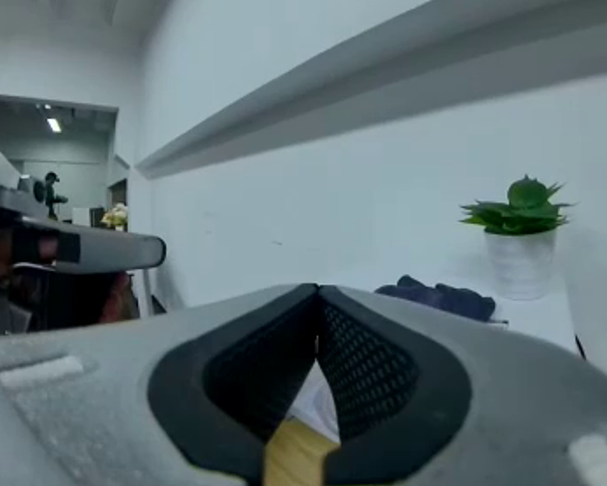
Depth reading at pixel (216, 151)? Report lengths in cm. Digits only.
128.5
Need depth of pixel (154, 79) from the camera. Report lengths in cm. Digits only.
173.9
depth of pixel (256, 277)
Report lengths in cm. Digits only.
113.5
Between pixel (544, 11) and pixel (252, 242), what's closest to the camera?
pixel (544, 11)
